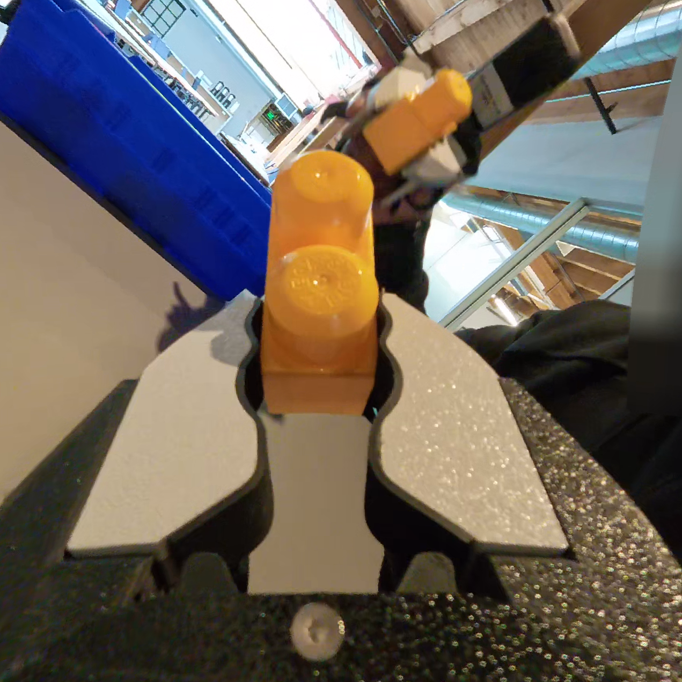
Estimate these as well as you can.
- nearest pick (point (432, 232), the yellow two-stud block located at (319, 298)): yellow two-stud block located at (319, 298)
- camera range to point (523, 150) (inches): 166
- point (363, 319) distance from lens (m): 0.10
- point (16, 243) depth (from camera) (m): 0.23
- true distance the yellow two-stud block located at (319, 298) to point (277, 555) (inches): 7
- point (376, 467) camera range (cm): 8
